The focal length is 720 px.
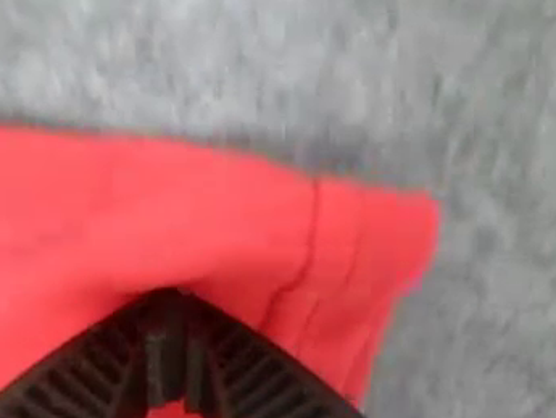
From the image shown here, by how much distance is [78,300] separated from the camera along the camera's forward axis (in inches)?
4.98

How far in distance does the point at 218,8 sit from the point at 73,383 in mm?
67

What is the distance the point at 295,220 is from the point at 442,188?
0.032 metres

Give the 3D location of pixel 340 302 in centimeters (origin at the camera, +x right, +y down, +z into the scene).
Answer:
(1.1, 1.7, 13.2)

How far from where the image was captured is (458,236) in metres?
0.143

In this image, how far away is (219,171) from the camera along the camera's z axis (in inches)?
4.95

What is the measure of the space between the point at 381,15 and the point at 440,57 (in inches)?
0.55

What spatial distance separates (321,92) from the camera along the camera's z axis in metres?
0.132

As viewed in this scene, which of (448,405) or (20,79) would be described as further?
(448,405)

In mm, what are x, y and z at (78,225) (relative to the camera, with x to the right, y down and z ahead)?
(-34, 3, 123)

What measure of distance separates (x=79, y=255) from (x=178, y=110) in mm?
30

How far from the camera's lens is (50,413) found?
0.097 m

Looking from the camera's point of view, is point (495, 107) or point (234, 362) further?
point (495, 107)

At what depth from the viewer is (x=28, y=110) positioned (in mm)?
119

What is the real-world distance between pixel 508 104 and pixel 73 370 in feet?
0.307

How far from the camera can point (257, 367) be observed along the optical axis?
10.9 centimetres

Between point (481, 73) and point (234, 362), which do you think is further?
point (481, 73)

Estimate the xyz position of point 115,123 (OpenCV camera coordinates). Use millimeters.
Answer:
(-28, -15, 123)

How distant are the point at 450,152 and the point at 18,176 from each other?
0.079 meters

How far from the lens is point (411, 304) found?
0.141m

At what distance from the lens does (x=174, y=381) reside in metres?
0.121
